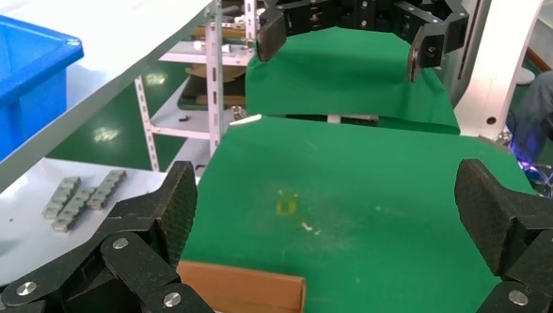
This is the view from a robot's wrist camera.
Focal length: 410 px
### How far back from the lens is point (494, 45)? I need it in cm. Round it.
I'd say 170 cm.

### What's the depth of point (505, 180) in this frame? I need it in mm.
Looks like 730 mm.

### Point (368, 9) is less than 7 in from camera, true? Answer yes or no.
No.

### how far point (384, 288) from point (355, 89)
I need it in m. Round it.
Just about 0.93 m.

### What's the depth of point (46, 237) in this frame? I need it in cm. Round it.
Roughly 78 cm.

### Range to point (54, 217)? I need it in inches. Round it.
The depth is 32 in.

